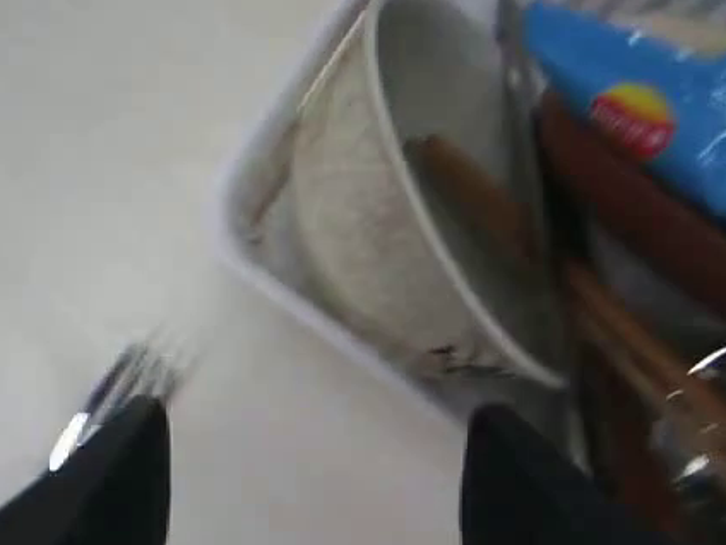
Q: Who's farther from the camera here, the bowl @ x=408, y=201 or the spot at pixel x=267, y=213?
A: spot at pixel x=267, y=213
Q: Give the range difference of the spot at pixel x=91, y=288 relative to the spot at pixel x=81, y=506. Use millimetres. Leave out the unit.
A: 209
Q: Need the farther of the spot at pixel x=242, y=525 and the spot at pixel x=629, y=119 from the camera.
A: spot at pixel x=242, y=525
Q: Give the 3D distance separating the bowl @ x=408, y=201 and the spot at pixel x=629, y=119. Use millimetres. Leave out the unit.
A: 58
Q: Verify: the spot at pixel x=682, y=491 has smaller depth from the camera than the spot at pixel x=199, y=281. Answer yes or no.
A: yes
Q: Give an estimate of the distance between the spot at pixel x=91, y=288 and the spot at pixel x=81, y=506. Use millimetres. Leave out the unit.
A: 220
Q: How far is it from the spot at pixel x=682, y=491 over to the spot at pixel x=199, y=281? Use millimetres. Leave out the unit.
A: 165
